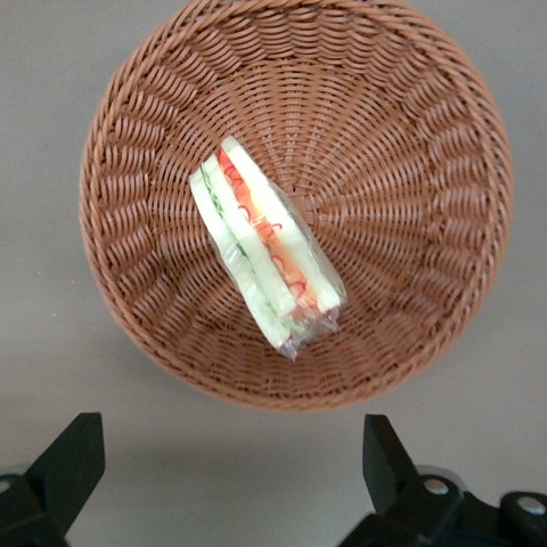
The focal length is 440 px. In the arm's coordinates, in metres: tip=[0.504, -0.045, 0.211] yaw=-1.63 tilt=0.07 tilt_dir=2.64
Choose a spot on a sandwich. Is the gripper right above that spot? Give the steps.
Sandwich: at (263, 252)
Going straight down, the gripper lands at: (260, 285)
Offset right in the picture ≈ 0.007 m
Offset up in the picture ≈ 0.045 m
Picture right, in the arm's axes = (cos(yaw), sin(yaw)) = (cos(-1.63), sin(-1.63)) = (-0.059, -0.998)
Picture up, in the arm's axes = (-sin(yaw), cos(yaw)) = (0.998, -0.059)
Move = offset right · picture right + offset up · picture up = 0.007 · (-0.059, -0.998) + 0.045 · (0.998, -0.059) = (0.044, -0.010) m
Goal = tip + move = (0.504, -0.045) + (0.044, -0.010) = (0.548, -0.055) m
Distance to move = √(0.044² + (-0.010)²) = 0.045 m
Lined up (within 0.02 m)? 0.045 ≥ 0.02, so no
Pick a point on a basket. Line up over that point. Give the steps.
Basket: at (439, 127)
Going straight down, the gripper lands at: (260, 285)
Offset right in the picture ≈ 0.127 m
Offset up in the picture ≈ 0.121 m
Picture right, in the arm's axes = (cos(yaw), sin(yaw)) = (cos(-1.63), sin(-1.63)) = (-0.059, -0.998)
Picture up, in the arm's axes = (-sin(yaw), cos(yaw)) = (0.998, -0.059)
Move = offset right · picture right + offset up · picture up = 0.127 · (-0.059, -0.998) + 0.121 · (0.998, -0.059) = (0.113, -0.134) m
Goal = tip + move = (0.504, -0.045) + (0.113, -0.134) = (0.617, -0.179) m
Distance to move = √(0.113² + (-0.134)²) = 0.175 m
Lined up before the move (within 0.02 m)? 0.175 ≥ 0.02, so no
